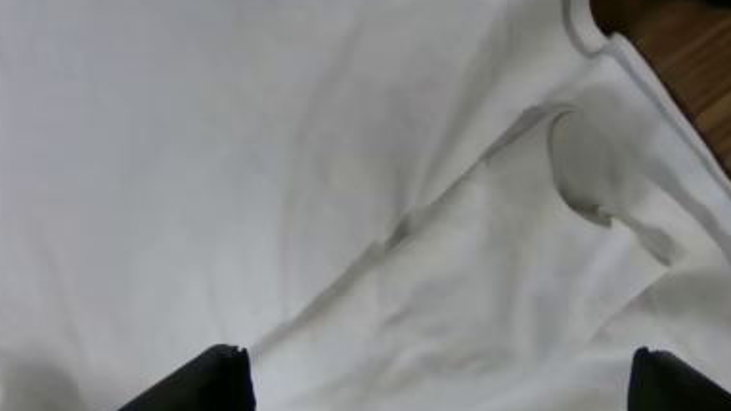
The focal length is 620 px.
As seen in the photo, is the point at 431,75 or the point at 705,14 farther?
the point at 431,75

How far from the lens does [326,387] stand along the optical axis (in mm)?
286

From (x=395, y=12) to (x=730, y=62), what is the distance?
9.5cm

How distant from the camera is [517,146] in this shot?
18.3cm

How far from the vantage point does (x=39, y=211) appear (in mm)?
348

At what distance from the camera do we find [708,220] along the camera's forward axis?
0.531 ft

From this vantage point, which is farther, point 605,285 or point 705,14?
point 605,285

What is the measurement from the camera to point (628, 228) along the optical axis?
0.176 metres

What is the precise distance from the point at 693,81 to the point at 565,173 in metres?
0.045

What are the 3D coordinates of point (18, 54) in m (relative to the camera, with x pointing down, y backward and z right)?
(-0.069, -0.296, -0.157)

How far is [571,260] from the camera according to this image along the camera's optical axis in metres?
0.191

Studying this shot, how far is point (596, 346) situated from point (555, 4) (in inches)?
4.40

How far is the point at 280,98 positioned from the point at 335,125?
24mm

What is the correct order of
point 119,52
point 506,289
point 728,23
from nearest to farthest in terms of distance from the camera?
point 728,23, point 506,289, point 119,52

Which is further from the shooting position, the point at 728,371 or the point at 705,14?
the point at 728,371

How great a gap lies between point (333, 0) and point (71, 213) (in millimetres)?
206

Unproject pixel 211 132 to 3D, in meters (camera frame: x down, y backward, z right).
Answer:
(-0.029, -0.252, -0.060)

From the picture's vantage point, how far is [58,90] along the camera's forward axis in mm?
293

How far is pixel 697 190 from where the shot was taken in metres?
0.160

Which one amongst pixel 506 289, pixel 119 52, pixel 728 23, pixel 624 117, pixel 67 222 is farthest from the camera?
pixel 67 222

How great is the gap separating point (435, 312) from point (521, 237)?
2.00 inches

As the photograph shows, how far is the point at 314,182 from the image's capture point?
23.4cm

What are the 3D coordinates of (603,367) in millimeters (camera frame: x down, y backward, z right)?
(54, -203, 79)
